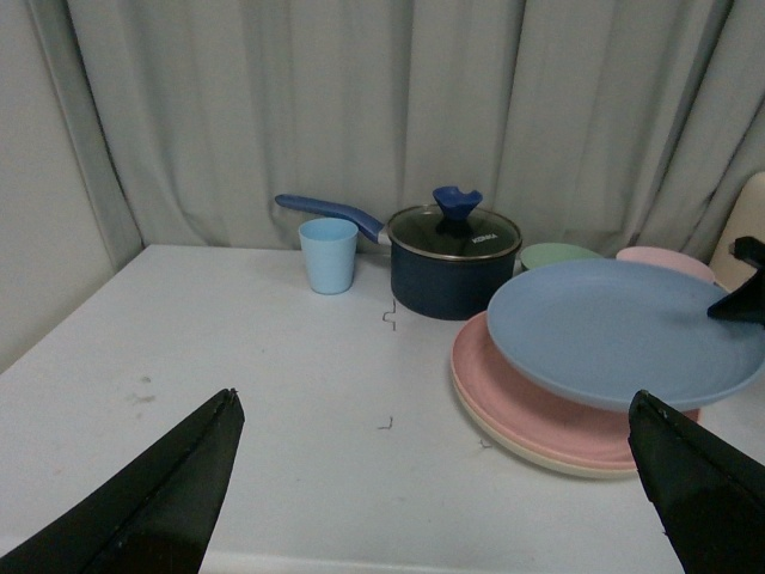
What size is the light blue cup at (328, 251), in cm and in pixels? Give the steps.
Physical size ≈ 10.2 cm
Edges: (328, 218), (328, 293)
Size in pixels = 293 − 218 = 75 px
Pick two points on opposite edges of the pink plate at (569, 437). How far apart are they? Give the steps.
Physical size ≈ 18.1 cm
Edges: (452, 349), (628, 475)
Size in pixels = √((628 − 452)² + (475 − 349)²) = 216 px
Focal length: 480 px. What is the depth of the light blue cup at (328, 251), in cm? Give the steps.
Depth = focal length × physical size / size in pixels = 480 × 10.2 / 75 = 65.3 cm
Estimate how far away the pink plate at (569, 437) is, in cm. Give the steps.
Depth = focal length × physical size / size in pixels = 480 × 18.1 / 216 = 40.2 cm
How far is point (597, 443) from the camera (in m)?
0.408
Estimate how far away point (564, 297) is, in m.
0.484
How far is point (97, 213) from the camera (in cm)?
63.3
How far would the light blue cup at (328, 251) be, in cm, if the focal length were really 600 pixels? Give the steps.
Depth = focal length × physical size / size in pixels = 600 × 10.2 / 75 = 81.6 cm
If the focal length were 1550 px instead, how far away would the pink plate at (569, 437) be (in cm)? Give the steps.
Depth = focal length × physical size / size in pixels = 1550 × 18.1 / 216 = 129.9 cm
